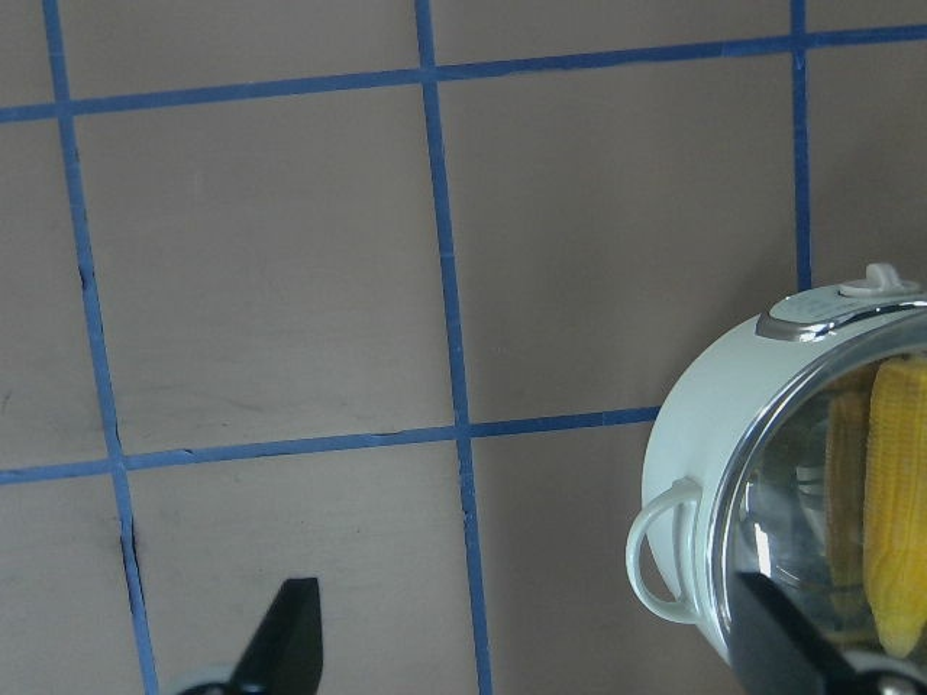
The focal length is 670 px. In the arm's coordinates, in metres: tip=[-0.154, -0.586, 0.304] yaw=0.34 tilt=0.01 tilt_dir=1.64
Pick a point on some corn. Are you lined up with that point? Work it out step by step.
Corn: at (895, 462)
Spot straight below the gripper: (484, 390)
Error right in the image: about 0.233 m
Error up in the image: about -0.031 m
Image right, in the arm's axes = (cos(yaw), sin(yaw)) = (cos(0.34), sin(0.34)) = (0.943, 0.333)
Image up, in the arm's axes = (-sin(yaw), cos(yaw)) = (-0.333, 0.943)
Move = error right * image right + error up * image up = 0.233 * (0.943, 0.333) + (-0.031) * (-0.333, 0.943) = (0.230, 0.048) m
Target = tip + move = (-0.154, -0.586) + (0.230, 0.048) = (0.076, -0.538) m
Length of the move = sqrt(0.230^2 + 0.048^2) = 0.235 m
Lined up (within 0.02 m)? 0.235 >= 0.02, so no
